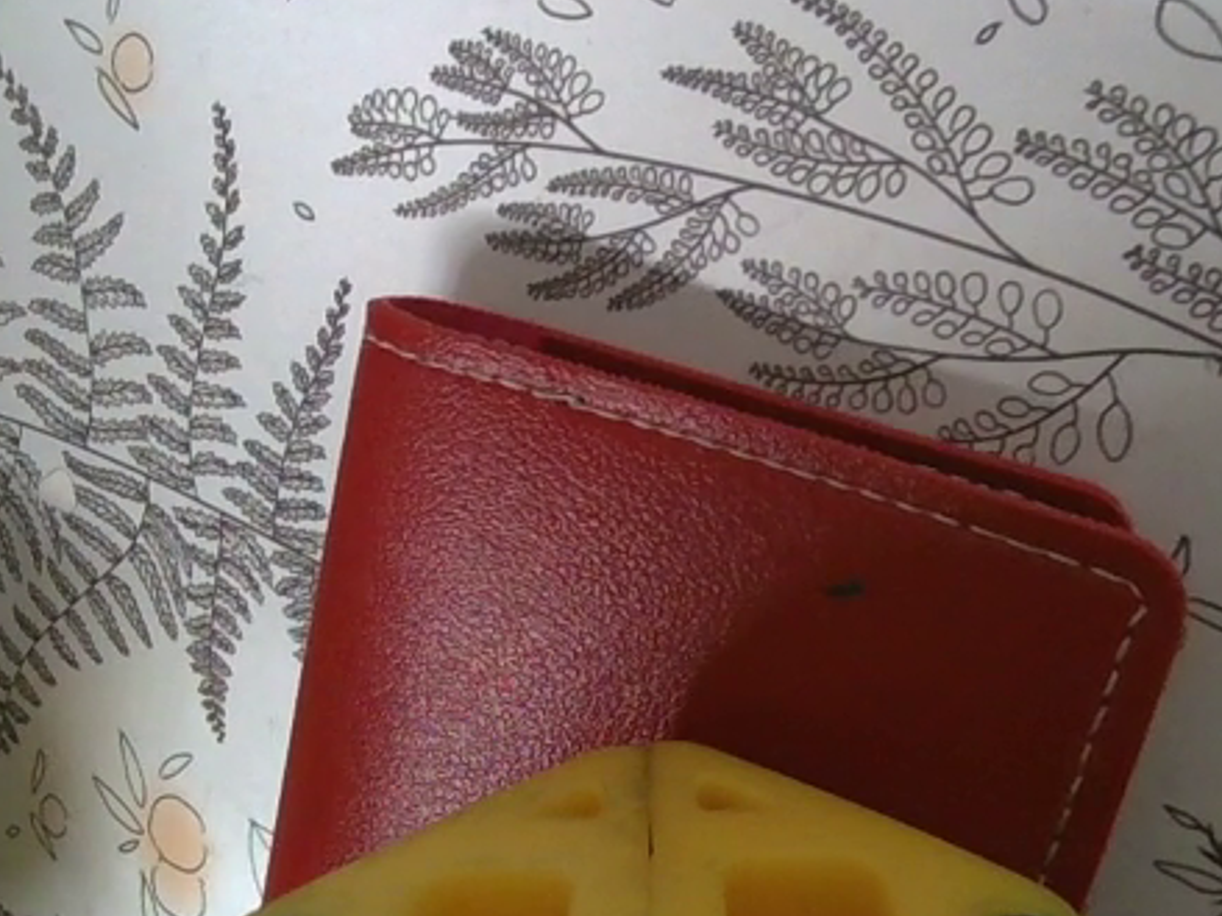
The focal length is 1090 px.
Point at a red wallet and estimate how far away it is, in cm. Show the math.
Location: (599, 544)
Edge pixels: (319, 593), (1144, 740)
Size in the image = √((1144 − 319)² + (740 − 593)²) = 838 px
Real size ≈ 7.4 cm
Distance from the camera = focal length × real size / size in the image = 1090 × 7.4 / 838 = 9.6 cm
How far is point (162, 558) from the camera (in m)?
0.140
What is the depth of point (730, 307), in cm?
10.5
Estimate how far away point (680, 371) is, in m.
0.096
